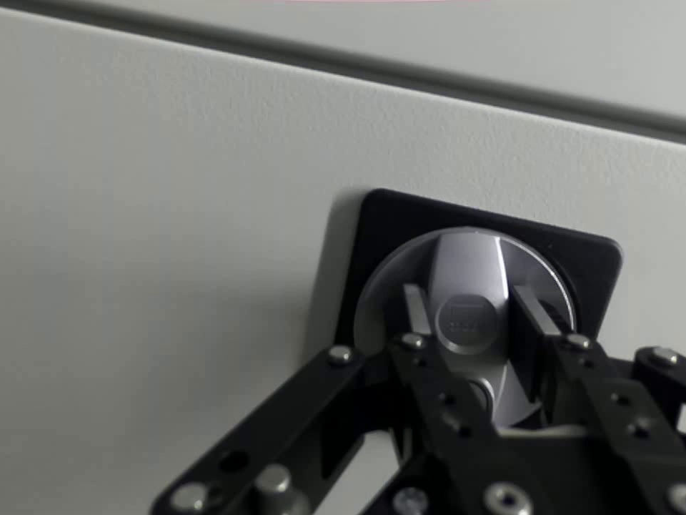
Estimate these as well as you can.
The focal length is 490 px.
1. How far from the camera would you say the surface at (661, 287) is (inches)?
6.5 in
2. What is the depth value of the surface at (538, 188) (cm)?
17.0 cm
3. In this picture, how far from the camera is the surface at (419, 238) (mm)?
171 mm
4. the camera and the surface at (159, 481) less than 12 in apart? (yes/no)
yes
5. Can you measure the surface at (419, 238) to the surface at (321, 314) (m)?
0.048 m
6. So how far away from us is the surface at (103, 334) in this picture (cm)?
19.6 cm
